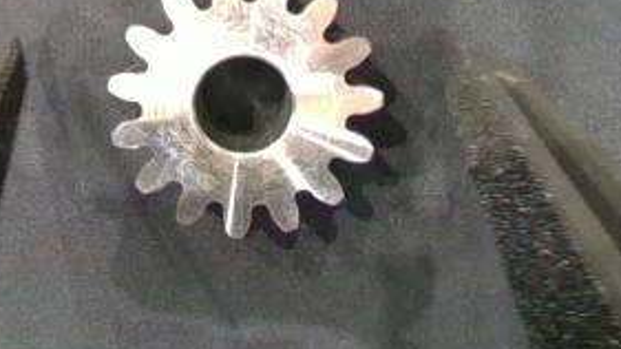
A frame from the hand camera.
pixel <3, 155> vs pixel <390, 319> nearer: pixel <3, 155>
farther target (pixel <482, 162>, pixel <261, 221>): pixel <261, 221>
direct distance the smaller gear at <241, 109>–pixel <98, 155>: 2.9 centimetres
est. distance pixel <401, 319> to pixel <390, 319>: 0.2 centimetres
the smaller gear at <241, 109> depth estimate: 13.1 centimetres
